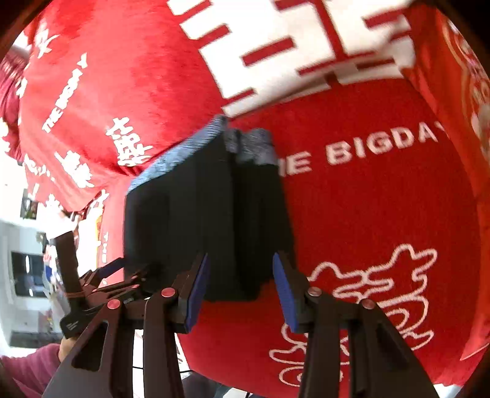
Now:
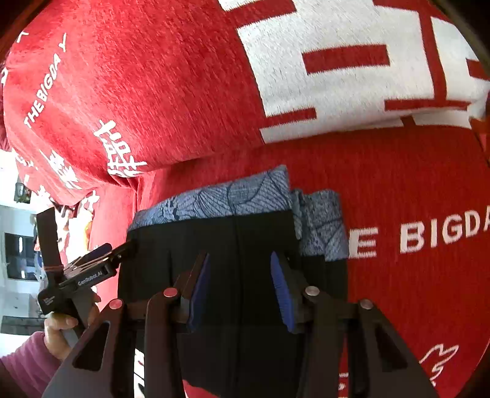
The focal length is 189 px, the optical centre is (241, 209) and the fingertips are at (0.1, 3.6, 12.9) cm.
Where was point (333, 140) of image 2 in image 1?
[276, 107]
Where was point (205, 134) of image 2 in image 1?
[190, 116]
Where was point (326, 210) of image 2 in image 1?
[257, 138]
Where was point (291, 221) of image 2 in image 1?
[224, 142]
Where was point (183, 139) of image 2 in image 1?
[177, 123]
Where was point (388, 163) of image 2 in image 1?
[316, 112]
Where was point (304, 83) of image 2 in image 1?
[244, 74]
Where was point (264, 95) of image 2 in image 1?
[222, 86]
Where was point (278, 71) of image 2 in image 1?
[227, 70]
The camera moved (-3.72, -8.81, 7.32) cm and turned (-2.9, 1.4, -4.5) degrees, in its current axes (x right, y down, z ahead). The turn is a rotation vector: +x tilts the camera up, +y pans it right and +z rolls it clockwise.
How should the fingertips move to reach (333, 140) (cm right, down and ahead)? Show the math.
Match in image 1: (276, 107)
Lens distortion: too large to triangulate
Depth by eye: about 16.9 cm
Right of the camera: about 9.6 cm
Down from the camera: about -7.2 cm
From the fingertips = (right, down, depth) - fingertips = (9.6, -7.2, 16.9) - (0.1, 3.6, 12.9) = (9.5, -10.8, 4.0) cm
Between the fingers? no
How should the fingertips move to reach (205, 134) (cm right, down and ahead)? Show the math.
Match in image 1: (190, 116)
Lens distortion: too large to triangulate
Depth by eye: about 18.4 cm
Right of the camera: about -3.7 cm
Down from the camera: about -7.9 cm
From the fingertips = (right, down, depth) - fingertips = (-3.7, -7.9, 18.4) - (0.1, 3.6, 12.9) = (-3.8, -11.5, 5.5) cm
Between the fingers? no
